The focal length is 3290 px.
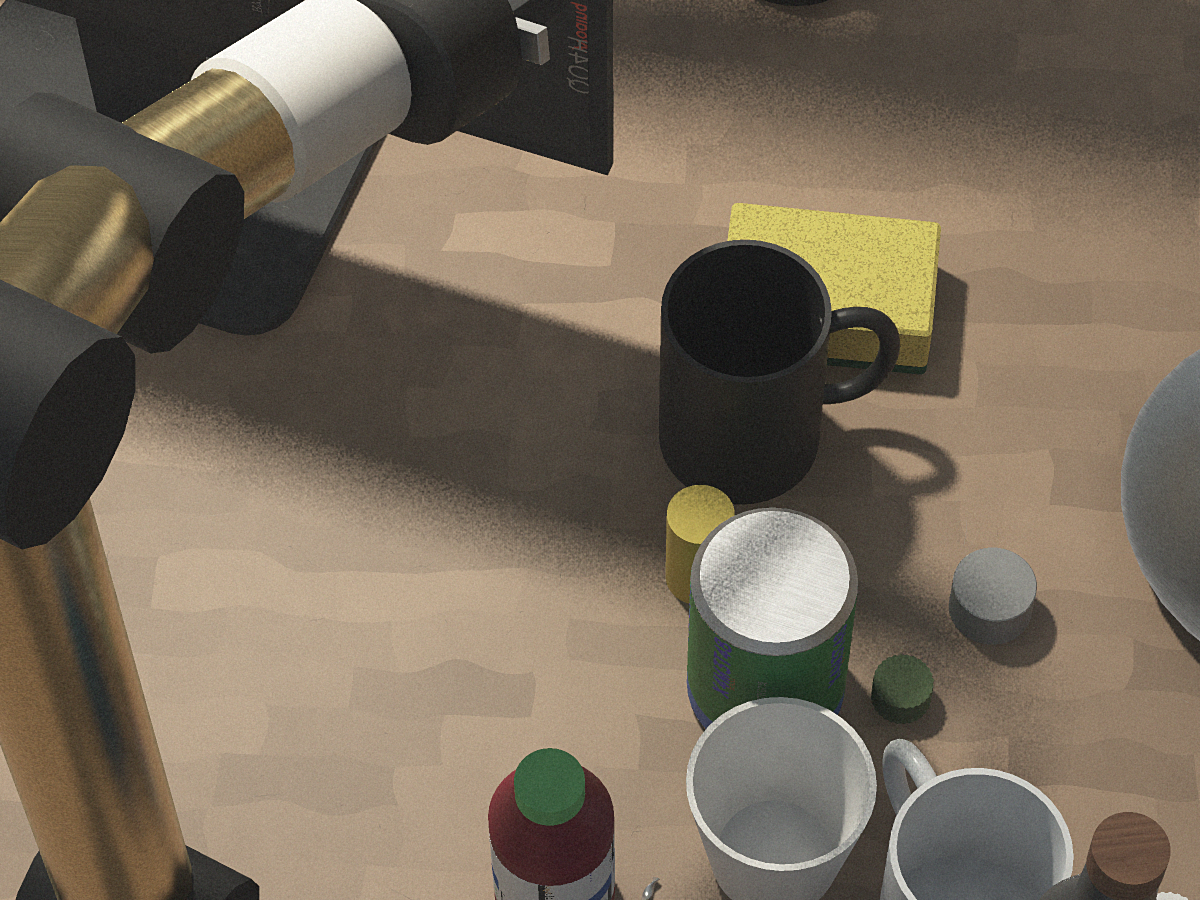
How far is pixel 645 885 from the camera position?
1.50 metres

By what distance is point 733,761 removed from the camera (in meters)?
1.48

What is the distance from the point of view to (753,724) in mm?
1463

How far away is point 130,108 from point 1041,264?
18.51 inches

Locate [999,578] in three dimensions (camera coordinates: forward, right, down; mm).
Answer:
(1547, 188, 60)

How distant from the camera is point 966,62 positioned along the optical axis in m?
1.73

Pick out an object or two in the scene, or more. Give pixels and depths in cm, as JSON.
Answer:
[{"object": "cup", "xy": [779, 797], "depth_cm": 150.9}, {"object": "cylinder", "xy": [992, 595], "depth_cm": 154.2}]

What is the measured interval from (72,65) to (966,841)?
0.63 m

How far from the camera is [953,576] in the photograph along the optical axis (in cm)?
154.8

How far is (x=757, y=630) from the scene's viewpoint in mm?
1437

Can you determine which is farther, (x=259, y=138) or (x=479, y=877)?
(x=479, y=877)

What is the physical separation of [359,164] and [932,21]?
316mm

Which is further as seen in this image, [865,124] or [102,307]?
[865,124]

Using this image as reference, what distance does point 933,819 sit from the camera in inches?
57.25

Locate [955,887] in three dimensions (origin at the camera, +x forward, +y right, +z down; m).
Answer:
(1.489, 0.161, 0.198)

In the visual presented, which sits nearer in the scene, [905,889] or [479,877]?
[905,889]

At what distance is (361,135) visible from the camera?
119.4cm

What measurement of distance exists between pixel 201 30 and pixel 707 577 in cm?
37.3
